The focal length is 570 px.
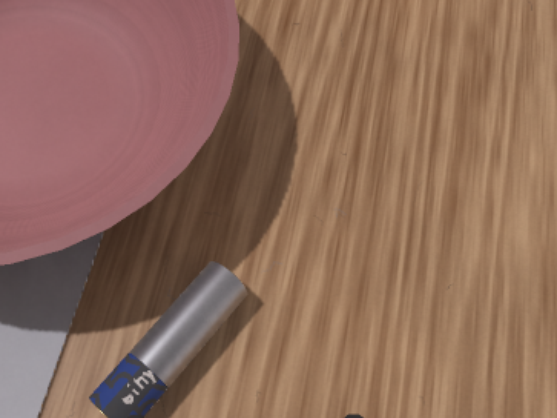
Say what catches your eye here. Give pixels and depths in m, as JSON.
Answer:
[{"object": "battery", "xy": [169, 345], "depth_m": 0.146}]

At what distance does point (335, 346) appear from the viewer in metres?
0.166

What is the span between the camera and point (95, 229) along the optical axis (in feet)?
0.427

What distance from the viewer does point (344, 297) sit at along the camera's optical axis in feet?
0.567

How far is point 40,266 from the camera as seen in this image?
0.162m

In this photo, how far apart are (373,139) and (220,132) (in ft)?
0.169

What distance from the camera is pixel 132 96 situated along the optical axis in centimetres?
18.6

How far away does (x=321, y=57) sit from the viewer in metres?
0.209

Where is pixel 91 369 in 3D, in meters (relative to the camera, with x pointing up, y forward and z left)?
(-0.045, 0.154, 0.053)

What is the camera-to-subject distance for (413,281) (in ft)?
0.584

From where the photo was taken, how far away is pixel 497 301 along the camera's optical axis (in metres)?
0.179

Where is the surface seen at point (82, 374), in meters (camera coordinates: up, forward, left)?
(-0.046, 0.153, 0.055)
